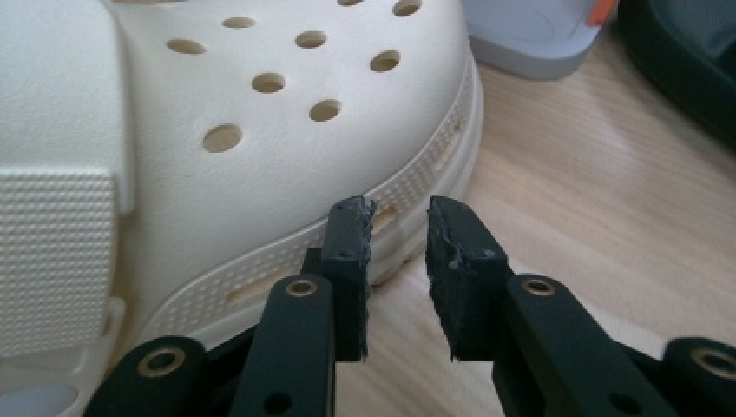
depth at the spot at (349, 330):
0.075 meters
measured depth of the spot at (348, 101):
0.102 meters
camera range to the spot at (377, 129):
0.099 meters
